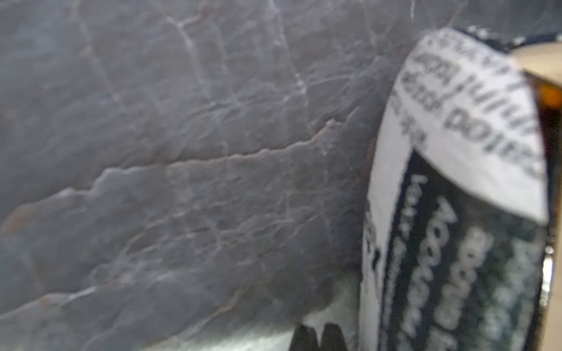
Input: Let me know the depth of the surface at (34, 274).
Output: 7.5cm
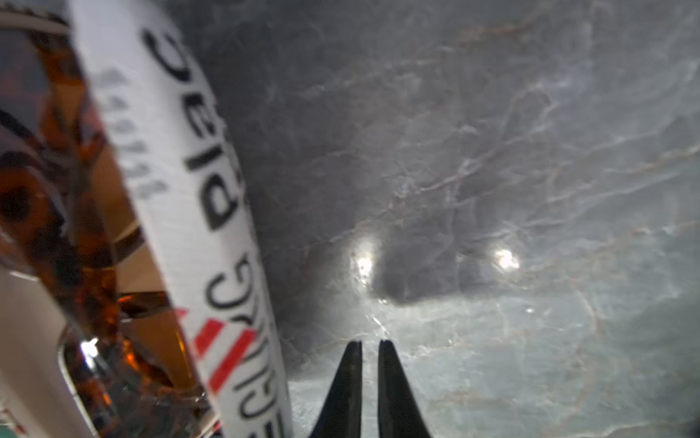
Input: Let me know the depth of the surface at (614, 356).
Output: 9.5cm
